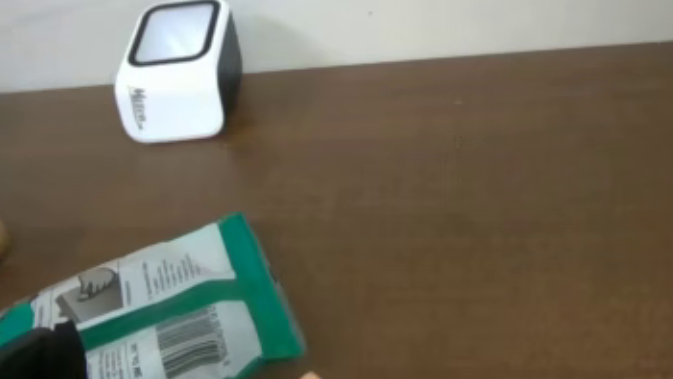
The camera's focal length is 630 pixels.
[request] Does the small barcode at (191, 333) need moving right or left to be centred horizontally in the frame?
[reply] right
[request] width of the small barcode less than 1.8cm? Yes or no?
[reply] No.
